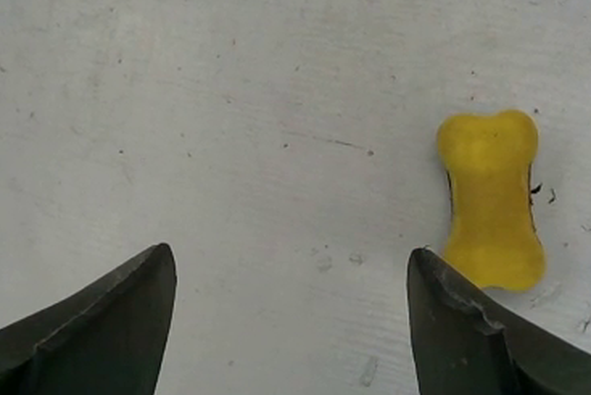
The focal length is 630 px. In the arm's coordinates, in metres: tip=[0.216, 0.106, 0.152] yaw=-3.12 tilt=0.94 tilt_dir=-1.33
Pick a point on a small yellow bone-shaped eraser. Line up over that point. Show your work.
Small yellow bone-shaped eraser: at (488, 152)
Going straight down, the gripper lands at: (393, 234)
Gap right in the picture: about 0.042 m
Gap up in the picture: about 0.035 m
Picture right, in the arm's axes = (cos(yaw), sin(yaw)) = (cos(-3.12), sin(-3.12)) = (-1.000, -0.022)
Picture up, in the arm's axes = (-sin(yaw), cos(yaw)) = (0.022, -1.000)
Move = gap right * picture right + gap up * picture up = 0.042 * (-1.000, -0.022) + 0.035 * (0.022, -1.000) = (-0.041, -0.036) m
Goal = tip + move = (0.216, 0.106) + (-0.041, -0.036) = (0.175, 0.070) m
Distance to move = sqrt((-0.041)^2 + (-0.036)^2) = 0.055 m
Lined up before the move (within 0.02 m)? 0.055 >= 0.02, so no
